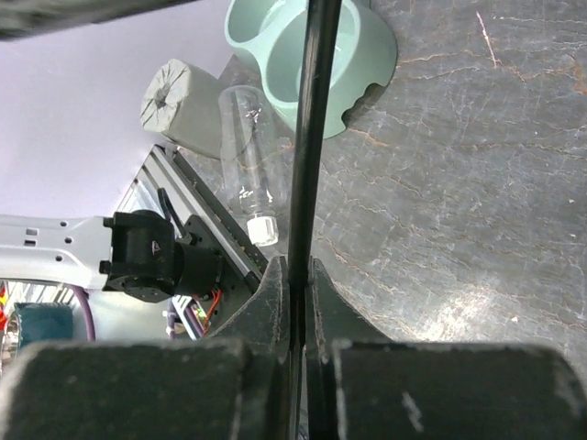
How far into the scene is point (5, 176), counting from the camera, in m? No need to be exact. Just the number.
0.62

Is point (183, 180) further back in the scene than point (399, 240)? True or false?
true

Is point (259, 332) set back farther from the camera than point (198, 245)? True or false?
false

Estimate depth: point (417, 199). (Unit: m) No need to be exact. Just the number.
0.36

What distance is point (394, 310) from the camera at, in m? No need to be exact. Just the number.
0.35

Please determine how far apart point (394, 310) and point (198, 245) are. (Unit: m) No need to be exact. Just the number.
0.30

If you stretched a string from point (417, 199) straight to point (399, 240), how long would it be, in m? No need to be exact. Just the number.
0.04

